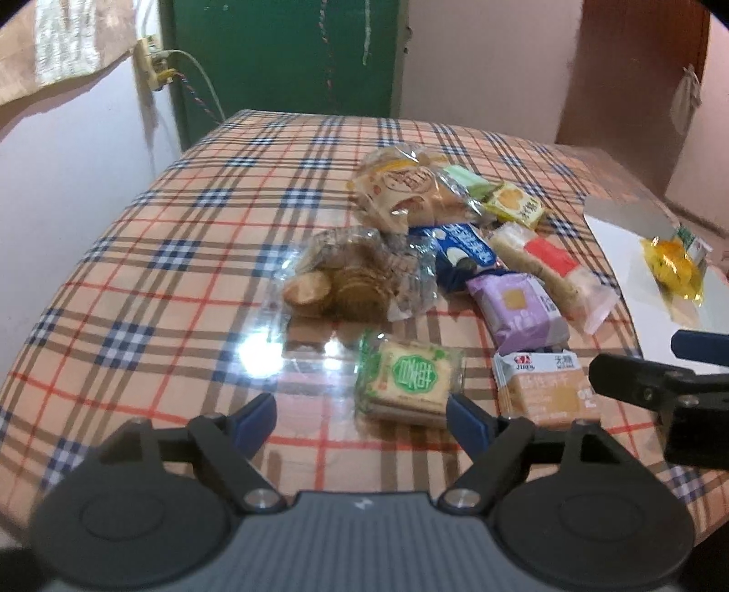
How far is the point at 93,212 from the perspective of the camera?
0.53 meters

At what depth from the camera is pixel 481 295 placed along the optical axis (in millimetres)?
222

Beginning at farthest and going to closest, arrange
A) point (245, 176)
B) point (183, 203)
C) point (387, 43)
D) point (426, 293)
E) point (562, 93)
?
point (562, 93) → point (387, 43) → point (245, 176) → point (183, 203) → point (426, 293)

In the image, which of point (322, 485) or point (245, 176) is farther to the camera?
point (245, 176)

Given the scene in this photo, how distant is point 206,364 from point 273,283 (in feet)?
0.27

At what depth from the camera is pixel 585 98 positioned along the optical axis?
3.802 ft

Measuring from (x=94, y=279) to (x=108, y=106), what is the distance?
601 millimetres

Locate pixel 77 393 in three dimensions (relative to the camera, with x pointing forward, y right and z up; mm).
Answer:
(158, -186, -49)

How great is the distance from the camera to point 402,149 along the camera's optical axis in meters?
0.31

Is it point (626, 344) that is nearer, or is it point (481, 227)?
point (626, 344)

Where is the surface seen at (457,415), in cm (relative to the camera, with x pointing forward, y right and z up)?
(12.4, 3.6, -3.8)

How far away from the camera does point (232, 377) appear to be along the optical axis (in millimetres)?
185

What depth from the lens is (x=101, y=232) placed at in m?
0.57

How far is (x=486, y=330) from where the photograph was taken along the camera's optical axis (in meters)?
0.22

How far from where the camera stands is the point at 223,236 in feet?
0.91

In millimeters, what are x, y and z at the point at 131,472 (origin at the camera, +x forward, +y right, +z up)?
(57, -52, -35)

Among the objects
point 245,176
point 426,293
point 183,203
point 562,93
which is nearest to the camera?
point 426,293

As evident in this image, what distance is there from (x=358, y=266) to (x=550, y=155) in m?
0.54

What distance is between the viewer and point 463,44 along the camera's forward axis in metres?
1.09

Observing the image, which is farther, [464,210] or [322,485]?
[464,210]

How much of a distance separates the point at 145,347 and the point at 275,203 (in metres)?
0.19

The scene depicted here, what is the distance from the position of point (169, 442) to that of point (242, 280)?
0.18 metres

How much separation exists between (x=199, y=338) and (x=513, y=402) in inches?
7.64
